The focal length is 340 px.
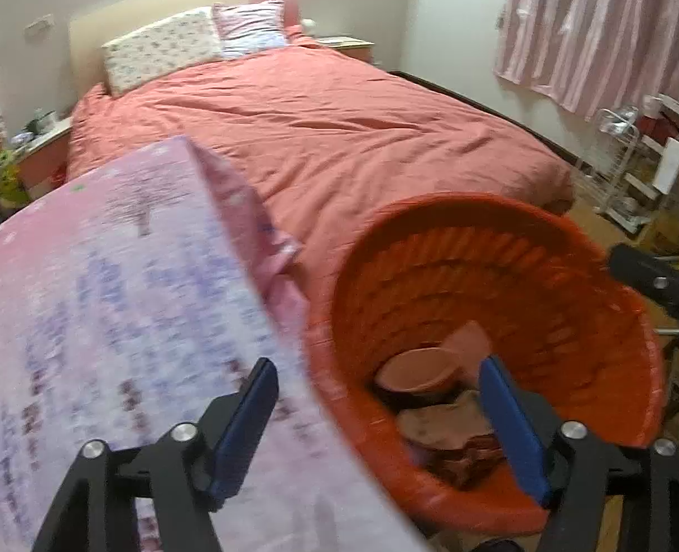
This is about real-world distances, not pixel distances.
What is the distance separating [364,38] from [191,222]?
8.838 ft

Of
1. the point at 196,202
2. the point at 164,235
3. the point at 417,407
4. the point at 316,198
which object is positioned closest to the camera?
the point at 164,235

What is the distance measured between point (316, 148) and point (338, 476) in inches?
32.18

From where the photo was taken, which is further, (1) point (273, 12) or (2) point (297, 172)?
(1) point (273, 12)

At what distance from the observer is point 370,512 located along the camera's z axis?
4.75 inches

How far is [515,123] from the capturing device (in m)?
2.027

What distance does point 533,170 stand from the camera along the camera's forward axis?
810mm

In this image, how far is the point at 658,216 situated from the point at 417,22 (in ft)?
7.584

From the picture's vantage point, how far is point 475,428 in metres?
0.330

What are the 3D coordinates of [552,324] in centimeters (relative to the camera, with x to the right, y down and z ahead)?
(21.3, 4.9, 29.5)

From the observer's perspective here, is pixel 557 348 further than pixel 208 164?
No

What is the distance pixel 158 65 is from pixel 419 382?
189.5 cm

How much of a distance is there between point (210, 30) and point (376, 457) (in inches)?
82.22

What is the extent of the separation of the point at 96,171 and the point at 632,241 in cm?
203.1

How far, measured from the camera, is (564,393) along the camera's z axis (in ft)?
0.882

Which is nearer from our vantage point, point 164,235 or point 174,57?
point 164,235

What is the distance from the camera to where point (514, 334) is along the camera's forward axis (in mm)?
339

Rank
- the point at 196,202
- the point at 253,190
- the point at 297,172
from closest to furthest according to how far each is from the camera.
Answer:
the point at 196,202
the point at 253,190
the point at 297,172

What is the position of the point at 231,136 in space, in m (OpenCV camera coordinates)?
(-0.320, -0.398, 0.900)

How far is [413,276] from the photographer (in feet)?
1.050

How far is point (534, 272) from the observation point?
297mm

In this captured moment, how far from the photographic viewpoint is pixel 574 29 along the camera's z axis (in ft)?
4.075

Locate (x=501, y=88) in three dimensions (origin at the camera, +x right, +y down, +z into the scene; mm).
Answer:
(1105, -1344, 1972)
